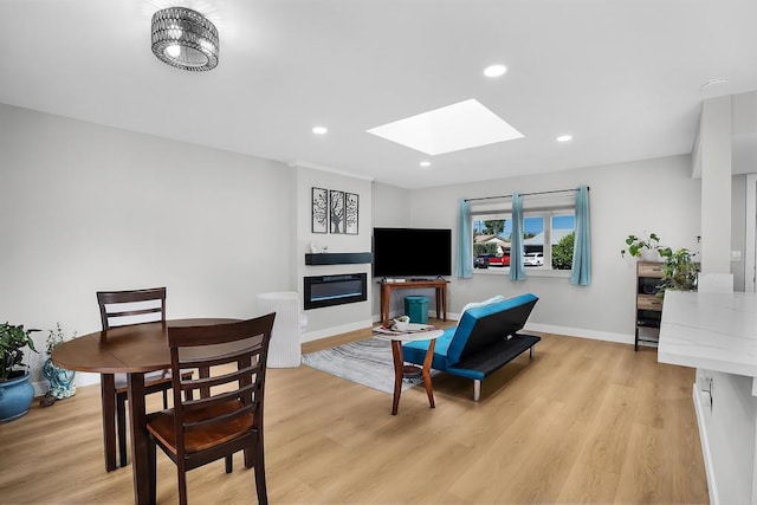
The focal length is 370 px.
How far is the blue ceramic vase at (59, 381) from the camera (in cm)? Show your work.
Opposite edges: (50, 359), (50, 396)
True size ≈ 31.9 cm
Apparent size = 396 - 359 = 37 px
Distance from the camera = focal length · true size / apparent size = 370 · 31.9 / 37 = 319.0 cm
